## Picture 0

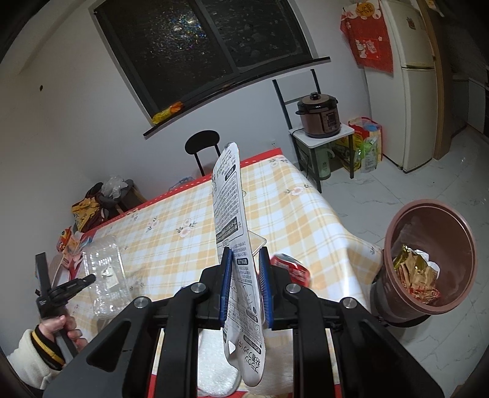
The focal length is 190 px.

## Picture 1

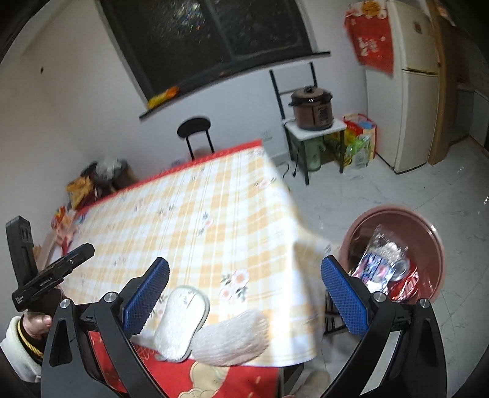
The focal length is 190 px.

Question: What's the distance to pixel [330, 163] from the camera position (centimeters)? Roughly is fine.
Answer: Roughly 152 centimeters.

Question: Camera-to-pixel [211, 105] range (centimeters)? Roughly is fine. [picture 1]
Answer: It's about 128 centimeters away.

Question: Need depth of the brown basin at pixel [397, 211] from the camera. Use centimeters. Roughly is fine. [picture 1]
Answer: Close to 33 centimeters.

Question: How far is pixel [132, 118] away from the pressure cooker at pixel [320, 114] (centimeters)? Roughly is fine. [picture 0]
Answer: The distance is about 134 centimeters.

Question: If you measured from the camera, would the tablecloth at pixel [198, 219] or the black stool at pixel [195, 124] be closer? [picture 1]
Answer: The closer one is the tablecloth.

